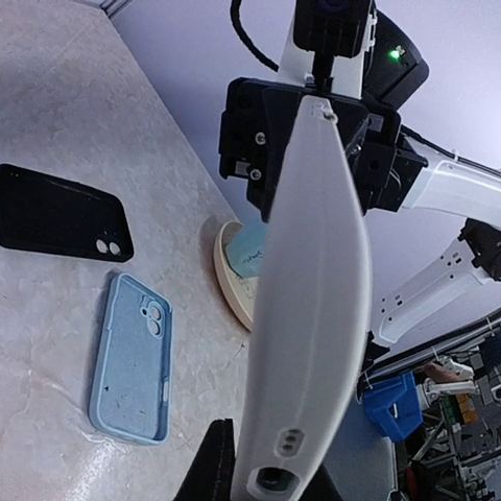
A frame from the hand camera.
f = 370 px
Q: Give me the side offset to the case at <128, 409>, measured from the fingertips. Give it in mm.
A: left 99 mm
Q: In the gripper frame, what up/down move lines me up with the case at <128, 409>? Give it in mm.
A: down 148 mm
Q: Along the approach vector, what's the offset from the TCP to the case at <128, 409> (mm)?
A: about 125 mm
